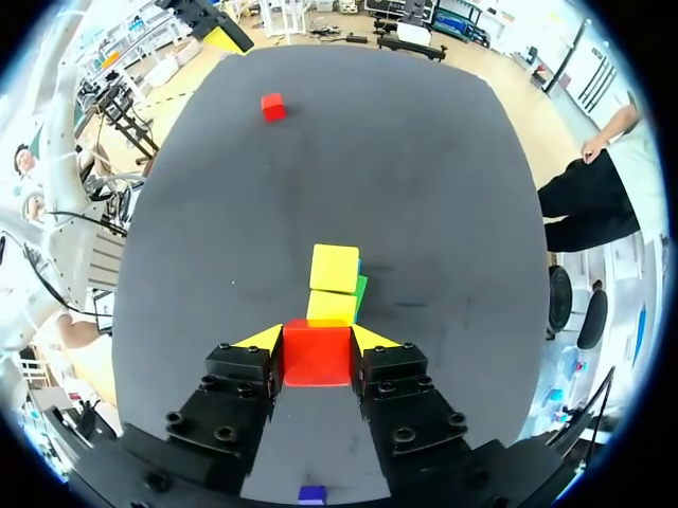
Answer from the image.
Someone ordered these by distance from the lens, farthest first: the end yellow cube at pixel x=335, y=261, then the red cube at pixel x=271, y=103. Is that correct or wrong?
A. wrong
B. correct
-> A.
Pushing a blind up over this picture from the bottom, which disappears first: the end yellow cube at pixel x=335, y=261 or the red cube at pixel x=271, y=103?
A. the red cube
B. the end yellow cube
-> B.
